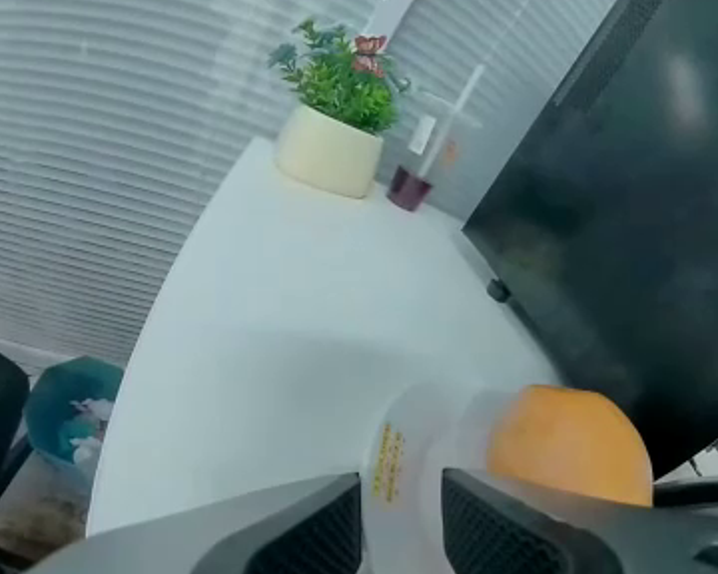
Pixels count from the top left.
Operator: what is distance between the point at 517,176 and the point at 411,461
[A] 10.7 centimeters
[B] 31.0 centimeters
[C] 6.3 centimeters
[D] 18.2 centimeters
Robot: [B]
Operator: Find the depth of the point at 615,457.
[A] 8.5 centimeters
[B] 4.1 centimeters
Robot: [A]
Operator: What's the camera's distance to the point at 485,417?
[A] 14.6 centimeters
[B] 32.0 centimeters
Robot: [A]
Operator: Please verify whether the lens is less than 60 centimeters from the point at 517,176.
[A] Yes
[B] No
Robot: [A]
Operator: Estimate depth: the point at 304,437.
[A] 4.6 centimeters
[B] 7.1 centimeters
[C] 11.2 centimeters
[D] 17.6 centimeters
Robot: [C]
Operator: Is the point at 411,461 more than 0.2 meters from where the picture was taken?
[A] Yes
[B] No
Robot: [B]
